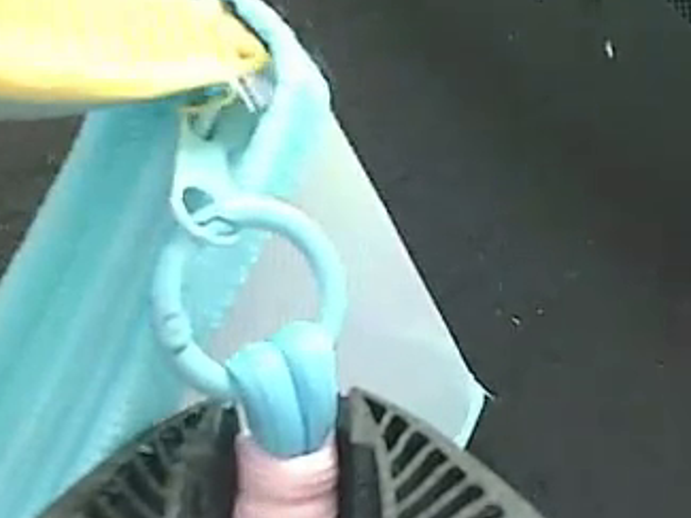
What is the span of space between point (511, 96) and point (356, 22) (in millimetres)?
75

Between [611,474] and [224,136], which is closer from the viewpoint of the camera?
[224,136]

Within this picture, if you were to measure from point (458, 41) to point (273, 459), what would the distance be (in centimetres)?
32.7

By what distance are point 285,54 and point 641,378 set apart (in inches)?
9.99

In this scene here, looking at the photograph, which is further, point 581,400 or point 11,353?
point 581,400

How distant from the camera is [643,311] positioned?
0.389 m

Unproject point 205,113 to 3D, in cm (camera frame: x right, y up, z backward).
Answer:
(-2.3, 2.4, -15.7)

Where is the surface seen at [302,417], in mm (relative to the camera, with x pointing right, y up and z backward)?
(-6, -22, -131)

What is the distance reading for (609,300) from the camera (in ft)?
1.266

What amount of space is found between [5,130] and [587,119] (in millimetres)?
244

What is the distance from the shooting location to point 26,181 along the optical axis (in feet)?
1.109

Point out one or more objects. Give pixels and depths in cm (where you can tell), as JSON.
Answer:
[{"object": "slider", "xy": [222, 109], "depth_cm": 15.8}, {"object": "ring", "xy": [247, 277]}]

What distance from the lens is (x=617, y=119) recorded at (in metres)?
0.433

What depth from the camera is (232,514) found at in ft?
0.431

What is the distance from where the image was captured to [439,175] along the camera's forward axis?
15.35 inches

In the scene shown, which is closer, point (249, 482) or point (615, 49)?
point (249, 482)

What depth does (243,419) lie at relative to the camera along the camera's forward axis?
13.4cm

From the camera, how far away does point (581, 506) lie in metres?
0.343
